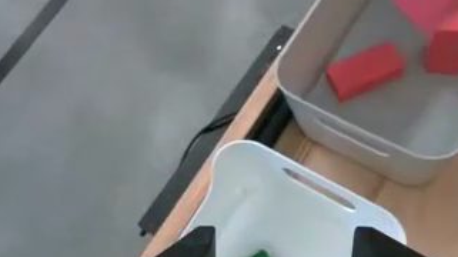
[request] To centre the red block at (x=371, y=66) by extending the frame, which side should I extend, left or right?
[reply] right
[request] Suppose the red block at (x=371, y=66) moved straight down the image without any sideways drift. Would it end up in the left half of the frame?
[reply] no
